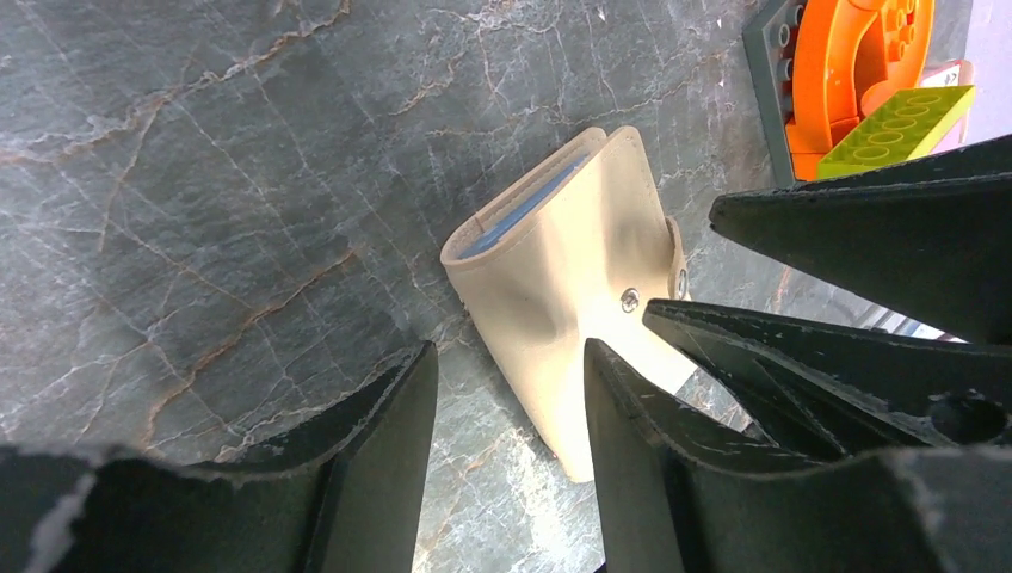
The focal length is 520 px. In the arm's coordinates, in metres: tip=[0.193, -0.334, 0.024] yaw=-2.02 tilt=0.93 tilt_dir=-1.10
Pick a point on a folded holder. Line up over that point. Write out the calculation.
Folded holder: at (573, 263)
Spot straight below the gripper: (502, 350)
Error right in the image ≈ 0.018 m
Error up in the image ≈ 0.025 m
Image right, in the arm's axes = (cos(yaw), sin(yaw)) = (cos(-2.02), sin(-2.02)) = (-0.434, -0.901)
Image up, in the arm's axes = (-sin(yaw), cos(yaw)) = (0.901, -0.434)
Move = error right * image right + error up * image up = 0.018 * (-0.434, -0.901) + 0.025 * (0.901, -0.434) = (0.015, -0.027) m
Target = tip + move = (0.193, -0.334) + (0.015, -0.027) = (0.208, -0.361) m
Distance to move = sqrt(0.015^2 + (-0.027)^2) = 0.031 m
Already lined up (within 0.02 m)? 0.031 >= 0.02, so no
